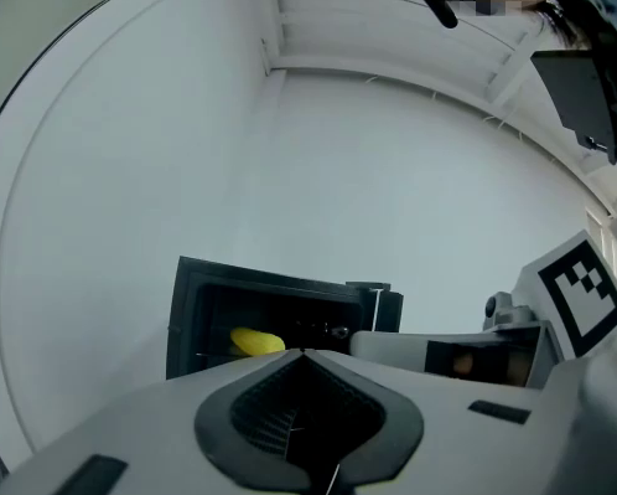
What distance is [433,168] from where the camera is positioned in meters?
1.099

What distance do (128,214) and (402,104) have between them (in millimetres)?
1797

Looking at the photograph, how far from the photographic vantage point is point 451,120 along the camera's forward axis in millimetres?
1171

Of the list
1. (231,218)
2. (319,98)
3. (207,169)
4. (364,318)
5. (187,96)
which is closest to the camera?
(364,318)

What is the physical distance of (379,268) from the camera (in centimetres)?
99.9

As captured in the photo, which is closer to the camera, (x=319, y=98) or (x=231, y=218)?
(x=231, y=218)

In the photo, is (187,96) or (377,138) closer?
(187,96)

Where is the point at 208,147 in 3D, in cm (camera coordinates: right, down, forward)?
(-47.4, -48.9, 77.4)

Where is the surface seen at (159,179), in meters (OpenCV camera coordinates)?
(-0.526, -0.249, 0.535)

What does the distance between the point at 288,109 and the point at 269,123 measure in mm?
195

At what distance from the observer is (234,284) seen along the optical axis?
0.275m

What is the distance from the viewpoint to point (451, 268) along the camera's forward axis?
997 millimetres

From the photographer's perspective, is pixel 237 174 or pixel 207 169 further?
pixel 237 174

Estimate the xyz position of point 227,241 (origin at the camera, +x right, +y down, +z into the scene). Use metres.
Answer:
(-0.458, -0.037, 1.001)

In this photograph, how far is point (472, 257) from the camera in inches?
39.57

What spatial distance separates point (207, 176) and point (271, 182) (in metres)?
0.376

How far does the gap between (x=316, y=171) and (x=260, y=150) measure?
38.2cm

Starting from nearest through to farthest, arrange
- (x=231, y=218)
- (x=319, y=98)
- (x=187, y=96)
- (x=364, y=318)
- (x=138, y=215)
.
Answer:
(x=364, y=318), (x=138, y=215), (x=187, y=96), (x=231, y=218), (x=319, y=98)

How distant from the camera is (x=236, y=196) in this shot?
1044 mm

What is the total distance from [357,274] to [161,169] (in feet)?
3.308

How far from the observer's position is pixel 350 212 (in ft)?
3.431

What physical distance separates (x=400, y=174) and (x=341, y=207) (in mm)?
466

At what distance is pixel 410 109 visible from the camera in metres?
1.178
